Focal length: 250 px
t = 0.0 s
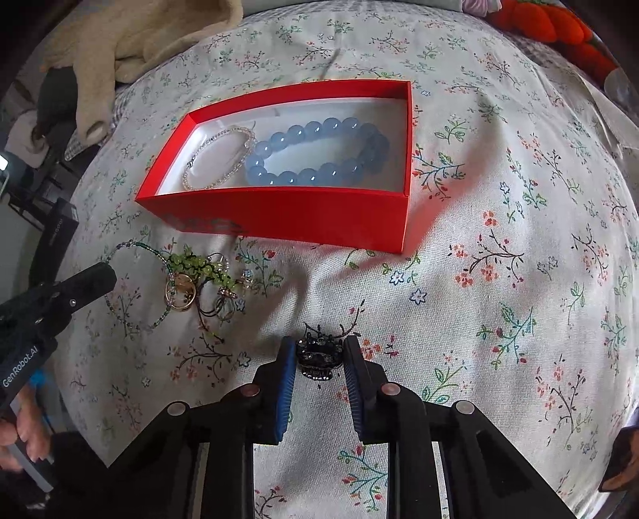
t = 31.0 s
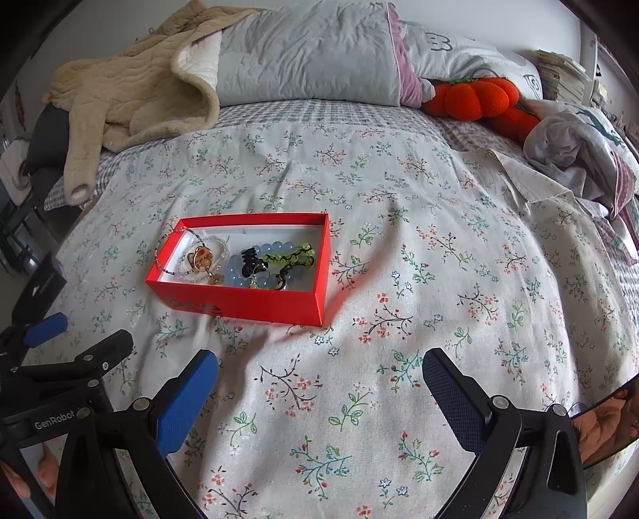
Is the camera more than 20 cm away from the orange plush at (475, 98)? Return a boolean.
true

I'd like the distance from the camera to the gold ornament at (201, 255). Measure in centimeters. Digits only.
22.8

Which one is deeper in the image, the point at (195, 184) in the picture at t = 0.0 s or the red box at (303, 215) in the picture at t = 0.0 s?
point at (195, 184) in the picture at t = 0.0 s

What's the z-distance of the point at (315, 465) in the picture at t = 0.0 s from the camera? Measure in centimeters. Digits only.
10.6

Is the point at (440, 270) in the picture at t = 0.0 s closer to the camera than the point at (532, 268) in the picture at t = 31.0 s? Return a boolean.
true

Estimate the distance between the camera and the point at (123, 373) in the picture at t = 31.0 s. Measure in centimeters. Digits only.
19.3

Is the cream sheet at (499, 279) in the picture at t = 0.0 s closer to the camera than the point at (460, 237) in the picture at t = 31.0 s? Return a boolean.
true

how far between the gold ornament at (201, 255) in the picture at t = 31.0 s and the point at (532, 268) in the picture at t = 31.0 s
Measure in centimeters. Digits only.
41.4

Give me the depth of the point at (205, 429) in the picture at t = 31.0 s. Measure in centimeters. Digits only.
16.9

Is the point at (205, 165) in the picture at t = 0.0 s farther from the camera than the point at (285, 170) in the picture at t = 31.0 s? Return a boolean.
false

